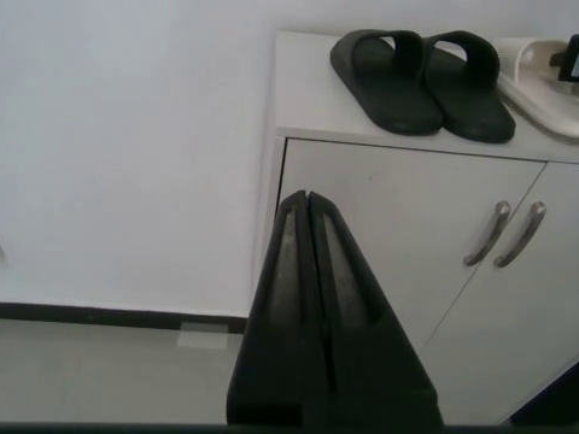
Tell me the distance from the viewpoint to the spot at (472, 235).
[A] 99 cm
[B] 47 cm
B
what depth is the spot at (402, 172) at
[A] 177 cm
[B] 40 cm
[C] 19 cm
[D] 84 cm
B
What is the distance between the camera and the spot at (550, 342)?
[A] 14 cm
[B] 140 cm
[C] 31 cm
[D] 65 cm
D
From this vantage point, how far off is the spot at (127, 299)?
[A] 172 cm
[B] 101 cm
B
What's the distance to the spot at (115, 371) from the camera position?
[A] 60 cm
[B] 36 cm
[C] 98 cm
C
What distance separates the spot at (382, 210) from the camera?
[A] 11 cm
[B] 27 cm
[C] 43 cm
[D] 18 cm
C
